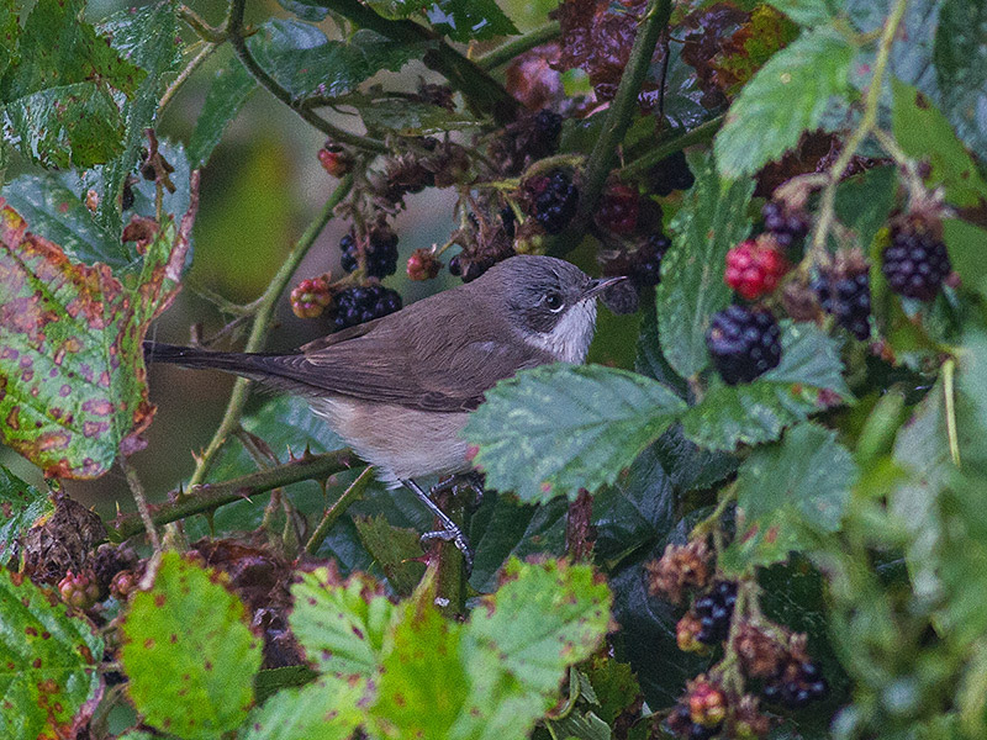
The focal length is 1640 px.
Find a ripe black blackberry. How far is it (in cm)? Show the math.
Pixel: (846, 292)
Edge pixels: (840, 253), (858, 338)
Size in the image = sqrt((858 - 840)^2 + (338 - 253)^2) = 87 px
True size: about 2.1 cm
Depth = focal length * true size / size in the image = 1640 * 2.1 / 87 = 39.6 cm
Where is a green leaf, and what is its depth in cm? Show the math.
Pixel: (698, 264)
Edge pixels: (676, 370), (711, 158)
Size in the image = sqrt((711 - 676)^2 + (370 - 158)^2) = 215 px
True size: about 5.8 cm
Depth = focal length * true size / size in the image = 1640 * 5.8 / 215 = 44.2 cm
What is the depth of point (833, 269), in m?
0.388
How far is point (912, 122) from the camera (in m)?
0.386
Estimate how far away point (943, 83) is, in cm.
41.2
